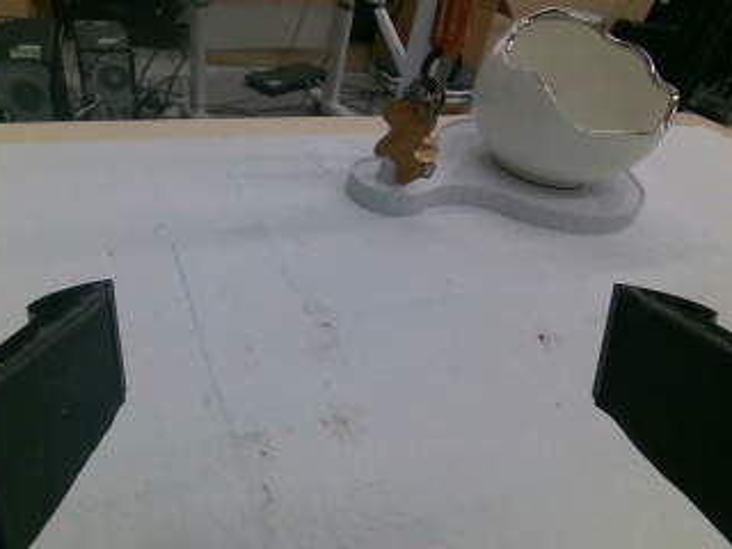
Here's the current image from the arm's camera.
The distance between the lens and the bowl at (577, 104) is 40 cm.
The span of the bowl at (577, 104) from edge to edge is 12 cm.
